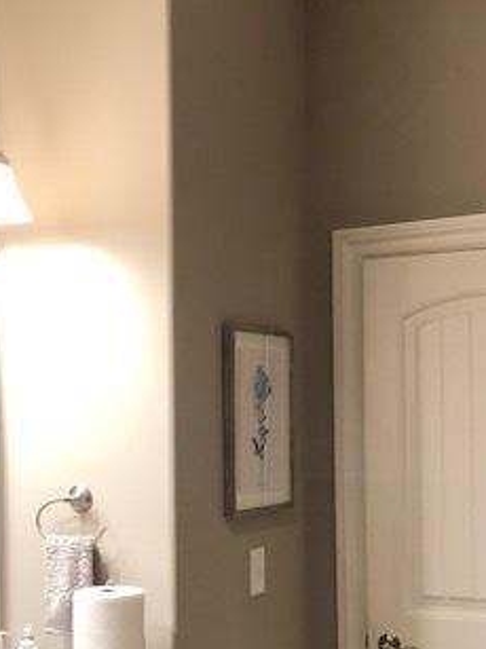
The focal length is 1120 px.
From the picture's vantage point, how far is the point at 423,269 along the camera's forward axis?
10.5 ft

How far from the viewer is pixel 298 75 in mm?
3354

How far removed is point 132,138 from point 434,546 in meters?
1.39

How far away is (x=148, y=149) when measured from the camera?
2.64m

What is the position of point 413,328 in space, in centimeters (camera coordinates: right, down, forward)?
(47, 2, 320)

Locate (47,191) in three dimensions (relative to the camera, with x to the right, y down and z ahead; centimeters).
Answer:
(-48, -32, 276)

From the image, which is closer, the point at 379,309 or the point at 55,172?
the point at 55,172

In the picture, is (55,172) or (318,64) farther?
(318,64)

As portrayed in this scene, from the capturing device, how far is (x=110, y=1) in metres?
2.72

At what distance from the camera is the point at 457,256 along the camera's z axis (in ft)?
10.4

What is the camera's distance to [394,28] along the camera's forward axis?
10.8 feet

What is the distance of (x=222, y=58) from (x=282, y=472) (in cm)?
109

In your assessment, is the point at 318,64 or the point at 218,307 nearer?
the point at 218,307

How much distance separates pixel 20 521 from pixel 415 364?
3.90ft

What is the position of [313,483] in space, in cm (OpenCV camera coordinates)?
(21, 46, 326)

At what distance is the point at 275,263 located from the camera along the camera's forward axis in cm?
314

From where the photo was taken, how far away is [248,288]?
296cm

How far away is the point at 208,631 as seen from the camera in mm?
2663

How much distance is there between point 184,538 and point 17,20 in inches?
52.6

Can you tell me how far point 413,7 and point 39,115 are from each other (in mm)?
1142

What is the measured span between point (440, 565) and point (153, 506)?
969 millimetres
